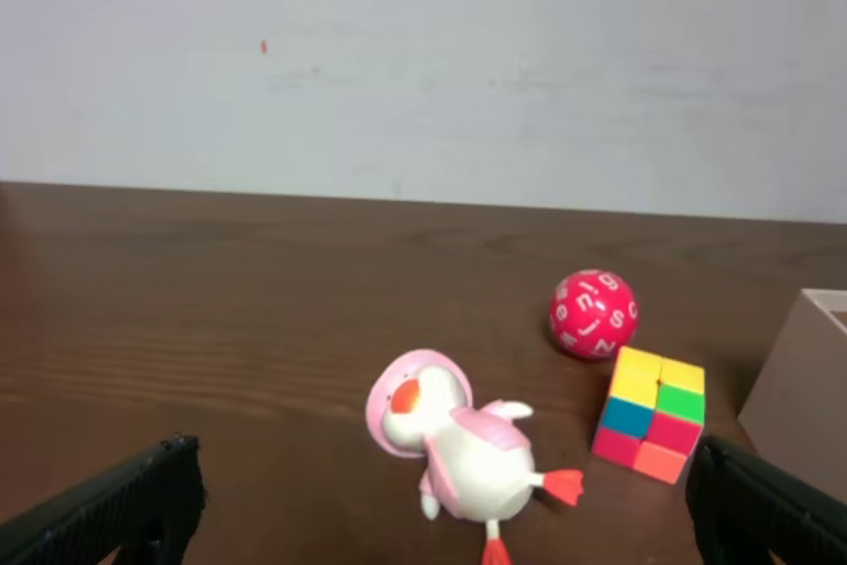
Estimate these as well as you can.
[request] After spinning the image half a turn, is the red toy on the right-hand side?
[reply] No
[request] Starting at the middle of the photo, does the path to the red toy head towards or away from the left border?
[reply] Away from
